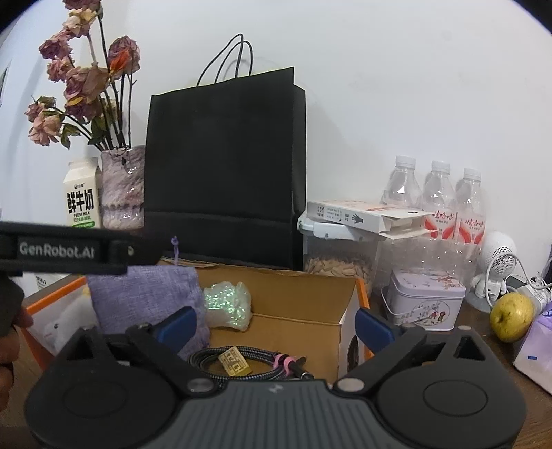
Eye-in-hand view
depth of the surface at (180, 106)	324 mm
distance from the surface at (180, 106) to the surface at (383, 353)	397 mm
estimated depth of the surface at (120, 246)	111 mm
the surface at (383, 353)/the surface at (463, 97) closer to camera	the surface at (383, 353)
the surface at (273, 356) z distance from camera	226 mm
dist the surface at (98, 131) to the surface at (273, 356)	480 mm
the surface at (353, 190) observed depth	401 mm
